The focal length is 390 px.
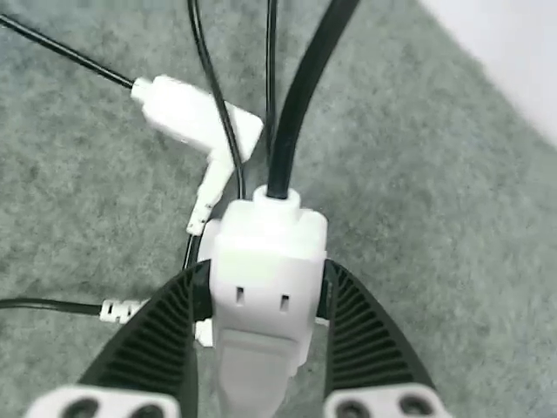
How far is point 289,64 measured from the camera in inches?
8.66

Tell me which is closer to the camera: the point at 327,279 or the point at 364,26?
the point at 327,279

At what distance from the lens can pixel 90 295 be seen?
0.182m

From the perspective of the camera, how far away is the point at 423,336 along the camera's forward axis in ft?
0.758

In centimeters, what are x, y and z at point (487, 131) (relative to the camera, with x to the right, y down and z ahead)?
(13.9, -4.9, 26.1)

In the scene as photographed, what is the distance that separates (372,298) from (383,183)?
5.26 inches

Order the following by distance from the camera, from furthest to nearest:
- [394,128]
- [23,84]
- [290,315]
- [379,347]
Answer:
[394,128], [23,84], [290,315], [379,347]

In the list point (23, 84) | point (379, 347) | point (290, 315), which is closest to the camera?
point (379, 347)

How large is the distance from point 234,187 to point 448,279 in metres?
0.141

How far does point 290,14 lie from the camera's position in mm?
224

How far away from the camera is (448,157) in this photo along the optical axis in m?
0.249

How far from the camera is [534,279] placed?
261 millimetres

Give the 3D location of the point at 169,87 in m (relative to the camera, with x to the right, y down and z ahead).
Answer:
(-0.046, -0.051, 0.172)

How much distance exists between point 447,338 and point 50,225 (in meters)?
0.223

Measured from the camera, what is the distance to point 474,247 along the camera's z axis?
248 mm

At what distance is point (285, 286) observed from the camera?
0.114 meters

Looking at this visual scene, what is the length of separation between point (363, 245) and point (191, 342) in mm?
147

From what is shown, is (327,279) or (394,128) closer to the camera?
(327,279)

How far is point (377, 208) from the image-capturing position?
230 millimetres

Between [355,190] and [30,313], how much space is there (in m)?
0.172

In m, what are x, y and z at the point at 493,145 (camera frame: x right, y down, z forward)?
(0.143, -0.040, 0.261)

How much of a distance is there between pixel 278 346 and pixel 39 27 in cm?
18.1

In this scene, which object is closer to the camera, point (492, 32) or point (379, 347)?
point (379, 347)
